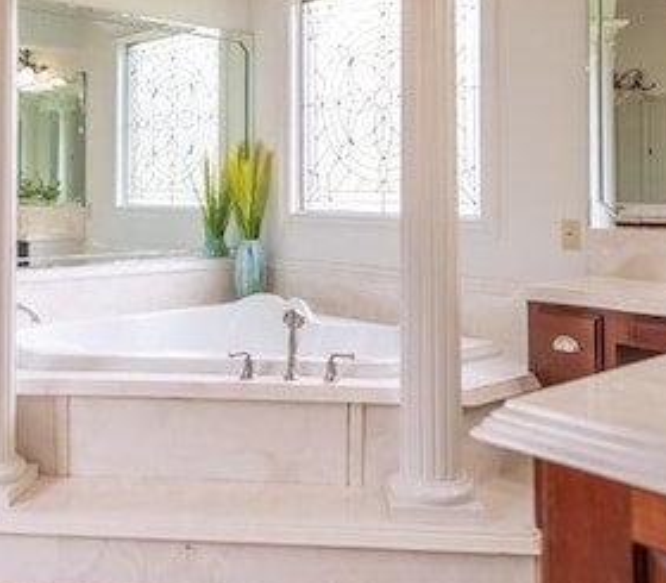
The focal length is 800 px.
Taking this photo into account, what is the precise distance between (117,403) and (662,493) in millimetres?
2001

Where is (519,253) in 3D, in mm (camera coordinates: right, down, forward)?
(700, -142, 2935)

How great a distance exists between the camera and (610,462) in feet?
2.70

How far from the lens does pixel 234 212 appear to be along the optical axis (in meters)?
3.99

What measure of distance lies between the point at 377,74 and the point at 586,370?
179 cm

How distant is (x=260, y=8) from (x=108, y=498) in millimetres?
2508

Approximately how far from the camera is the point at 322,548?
2245 mm

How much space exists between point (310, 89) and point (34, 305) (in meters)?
1.51

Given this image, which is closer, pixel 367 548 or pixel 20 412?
pixel 367 548

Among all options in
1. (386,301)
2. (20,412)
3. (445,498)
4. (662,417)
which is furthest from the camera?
(386,301)

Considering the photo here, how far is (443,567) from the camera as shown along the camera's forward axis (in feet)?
7.16

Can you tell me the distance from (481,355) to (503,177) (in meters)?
0.68

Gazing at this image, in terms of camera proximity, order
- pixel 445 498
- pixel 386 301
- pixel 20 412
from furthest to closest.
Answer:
1. pixel 386 301
2. pixel 20 412
3. pixel 445 498

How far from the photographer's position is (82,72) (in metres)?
3.72

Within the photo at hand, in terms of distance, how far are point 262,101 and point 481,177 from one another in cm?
145

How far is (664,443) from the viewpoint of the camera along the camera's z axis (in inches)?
30.6

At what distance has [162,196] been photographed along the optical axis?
4005mm

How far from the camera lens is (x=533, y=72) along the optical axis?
2.79 meters

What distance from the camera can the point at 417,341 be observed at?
2.15 m

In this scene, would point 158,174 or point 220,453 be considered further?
point 158,174

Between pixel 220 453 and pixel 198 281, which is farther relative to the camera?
pixel 198 281

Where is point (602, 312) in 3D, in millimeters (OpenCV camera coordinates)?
(786, 64, 2270)

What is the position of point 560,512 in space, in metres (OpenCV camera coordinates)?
(0.26, 0.25, 0.92)
